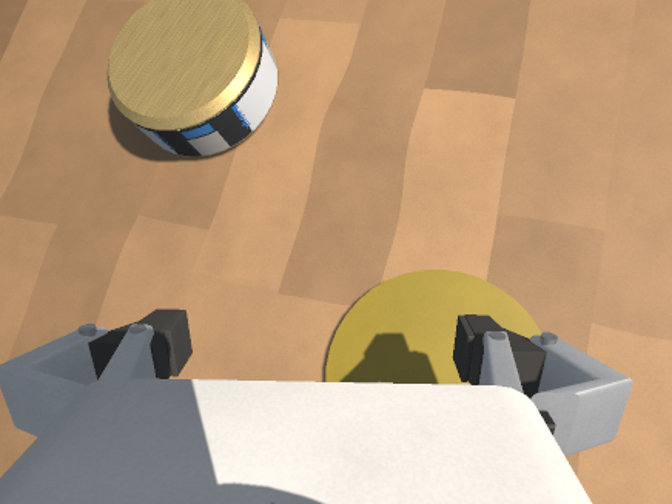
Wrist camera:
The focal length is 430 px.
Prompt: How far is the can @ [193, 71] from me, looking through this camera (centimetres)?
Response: 21.7

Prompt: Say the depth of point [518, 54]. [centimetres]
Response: 22.3

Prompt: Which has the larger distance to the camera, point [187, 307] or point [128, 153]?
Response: point [128, 153]

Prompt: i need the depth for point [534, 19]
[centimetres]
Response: 22.7

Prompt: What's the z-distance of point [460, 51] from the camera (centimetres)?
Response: 23.0

